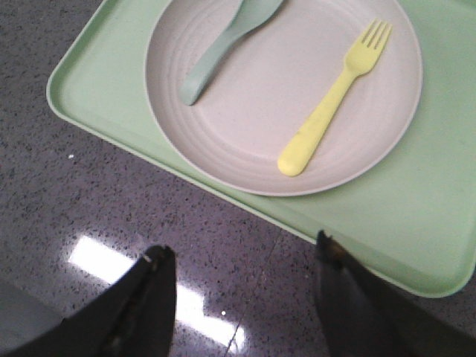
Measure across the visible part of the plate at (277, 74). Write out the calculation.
Physical size ≈ 21.3 cm
Edge pixels: (148, 98), (419, 98)
Size in the image = 419 − 148 = 271 px
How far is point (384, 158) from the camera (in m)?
0.302
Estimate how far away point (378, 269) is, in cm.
27.5
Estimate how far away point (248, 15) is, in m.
0.342
